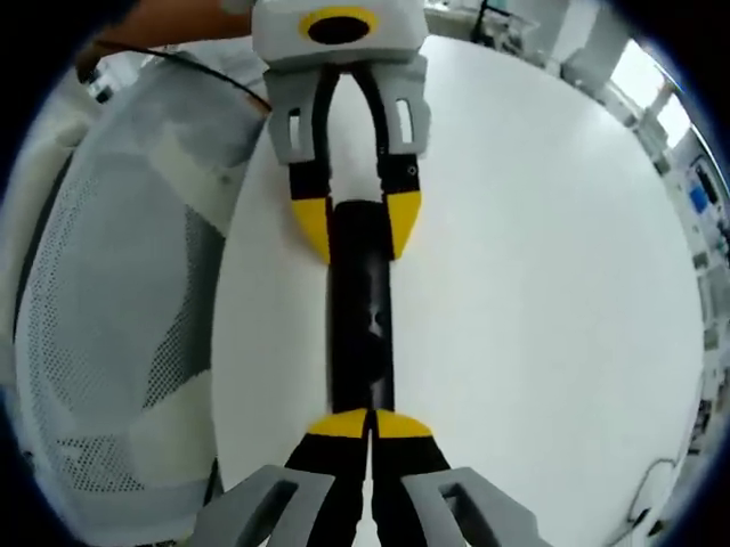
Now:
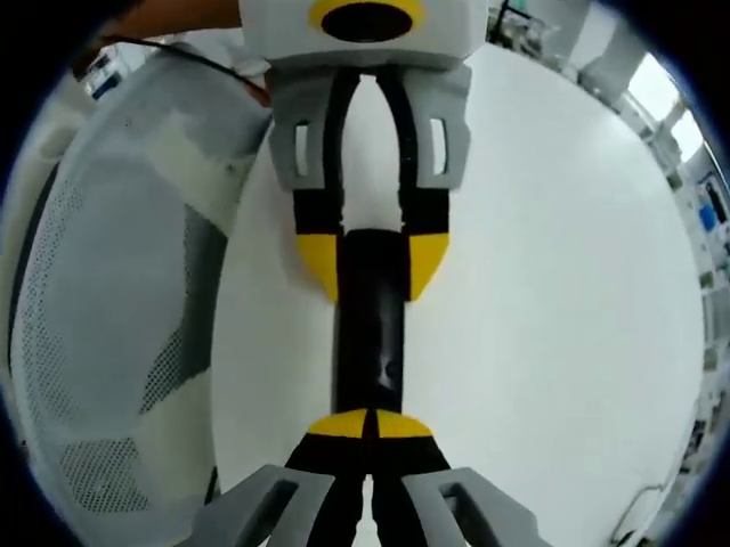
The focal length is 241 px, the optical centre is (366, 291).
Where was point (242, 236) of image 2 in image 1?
[242, 217]
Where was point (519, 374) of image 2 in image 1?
[508, 327]
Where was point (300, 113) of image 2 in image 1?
[293, 103]
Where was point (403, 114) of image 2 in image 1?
[374, 98]
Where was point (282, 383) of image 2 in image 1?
[279, 343]
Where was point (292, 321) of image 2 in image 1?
[288, 285]
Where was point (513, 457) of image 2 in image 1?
[515, 415]
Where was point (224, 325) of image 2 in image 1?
[225, 295]
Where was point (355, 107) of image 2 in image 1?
[339, 106]
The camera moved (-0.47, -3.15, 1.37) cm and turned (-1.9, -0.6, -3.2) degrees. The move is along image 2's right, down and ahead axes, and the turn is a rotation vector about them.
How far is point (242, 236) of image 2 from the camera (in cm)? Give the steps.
In image 1: (242, 217)
Lens distortion: too large to triangulate
Estimated depth ≈ 16.0 cm
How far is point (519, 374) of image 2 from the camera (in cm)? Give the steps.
In image 1: (508, 327)
Lens distortion: too large to triangulate
Estimated depth ≈ 13.7 cm
